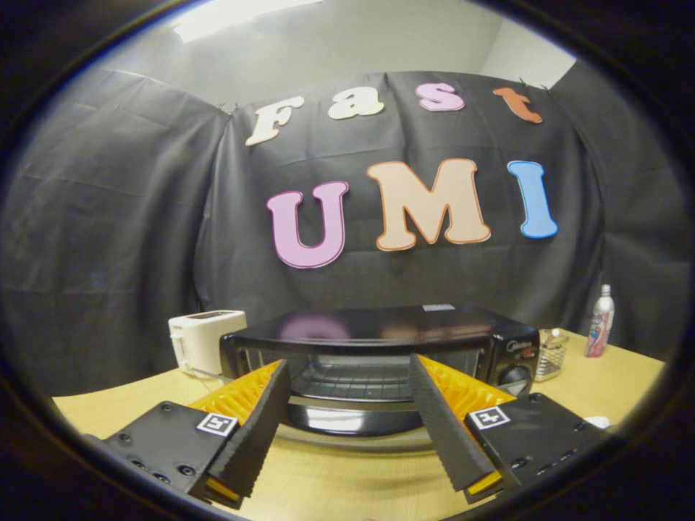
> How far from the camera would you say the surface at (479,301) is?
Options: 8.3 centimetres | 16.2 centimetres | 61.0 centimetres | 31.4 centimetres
61.0 centimetres
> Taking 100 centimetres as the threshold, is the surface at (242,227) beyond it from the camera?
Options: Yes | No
No
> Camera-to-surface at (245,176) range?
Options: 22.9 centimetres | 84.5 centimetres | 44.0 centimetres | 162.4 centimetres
84.5 centimetres
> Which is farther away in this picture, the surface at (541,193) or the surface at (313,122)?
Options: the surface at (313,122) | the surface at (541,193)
the surface at (313,122)
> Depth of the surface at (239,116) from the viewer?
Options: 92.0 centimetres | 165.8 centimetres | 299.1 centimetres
92.0 centimetres
